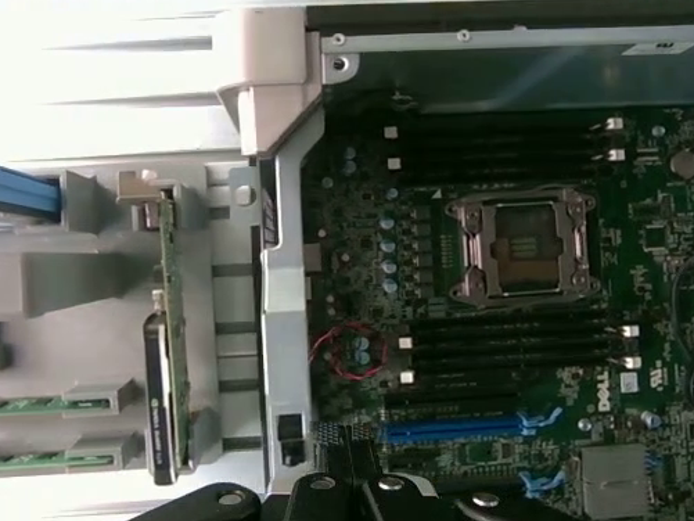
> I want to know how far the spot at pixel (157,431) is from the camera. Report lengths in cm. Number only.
29.4
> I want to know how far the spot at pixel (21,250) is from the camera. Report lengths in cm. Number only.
35.5
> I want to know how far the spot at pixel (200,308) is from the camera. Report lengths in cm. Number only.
37.0
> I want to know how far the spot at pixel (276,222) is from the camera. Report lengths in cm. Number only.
22.7
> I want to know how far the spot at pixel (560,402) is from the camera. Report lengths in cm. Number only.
37.6
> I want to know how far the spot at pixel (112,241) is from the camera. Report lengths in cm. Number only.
36.1
